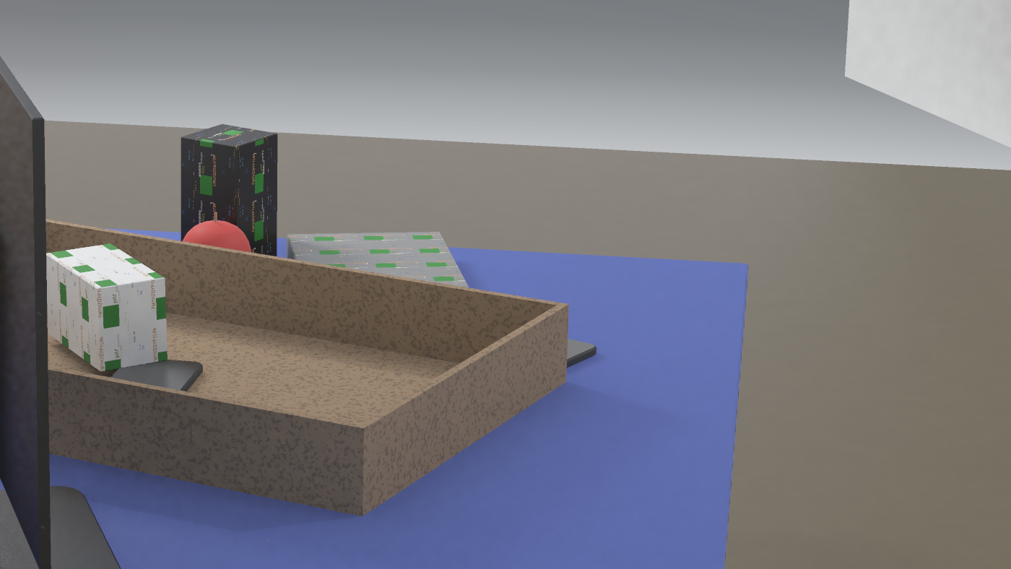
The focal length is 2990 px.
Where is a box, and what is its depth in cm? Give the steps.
Position in the image: (232, 182)
Edge pixels: (181, 189), (277, 190)
Apparent size = √((277 − 181)² + (190 − 189)²) = 96 px
Actual size ≈ 9.9 cm
Distance from the camera = focal length × actual size ÷ apparent size = 2990 × 9.9 ÷ 96 = 308.3 cm
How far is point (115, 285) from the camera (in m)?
2.70
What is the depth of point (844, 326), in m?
5.99
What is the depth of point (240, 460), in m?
2.45
